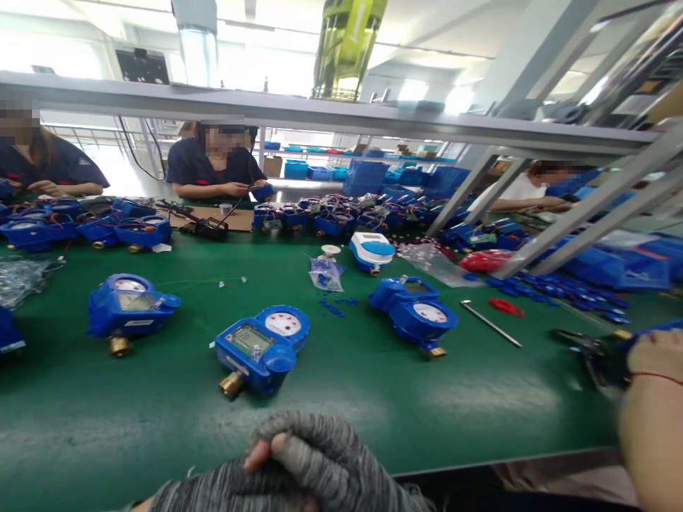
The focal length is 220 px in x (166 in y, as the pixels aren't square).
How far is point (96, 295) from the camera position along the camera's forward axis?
285mm

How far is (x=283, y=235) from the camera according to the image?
783mm

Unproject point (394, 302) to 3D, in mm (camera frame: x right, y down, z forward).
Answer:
(95, 118, 479)

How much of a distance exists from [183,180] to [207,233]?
0.568m

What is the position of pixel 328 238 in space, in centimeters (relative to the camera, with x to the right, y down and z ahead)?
(-5.2, -8.6, 84.7)

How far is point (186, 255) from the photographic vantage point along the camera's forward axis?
0.601m

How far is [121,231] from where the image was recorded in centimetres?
47.6

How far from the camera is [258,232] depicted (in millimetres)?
770

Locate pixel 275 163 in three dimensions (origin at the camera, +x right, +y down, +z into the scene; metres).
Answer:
(-1.350, -2.564, 4.388)

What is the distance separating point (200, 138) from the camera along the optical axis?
2.777 ft

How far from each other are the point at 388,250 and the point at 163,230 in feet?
2.198

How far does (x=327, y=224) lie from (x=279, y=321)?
573 mm

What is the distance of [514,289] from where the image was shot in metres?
0.841

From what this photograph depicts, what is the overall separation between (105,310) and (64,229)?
1.597 ft

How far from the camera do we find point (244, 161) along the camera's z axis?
111.4 centimetres

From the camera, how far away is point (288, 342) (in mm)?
294

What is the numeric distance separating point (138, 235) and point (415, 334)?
747 millimetres
